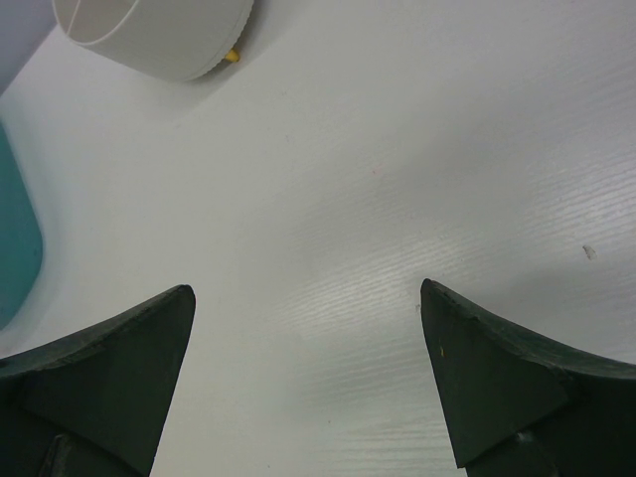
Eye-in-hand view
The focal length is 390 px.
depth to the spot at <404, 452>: 23 centimetres
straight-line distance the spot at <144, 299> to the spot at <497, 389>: 35 centimetres
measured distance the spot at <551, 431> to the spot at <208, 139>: 33 centimetres
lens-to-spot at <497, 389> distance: 9 centimetres
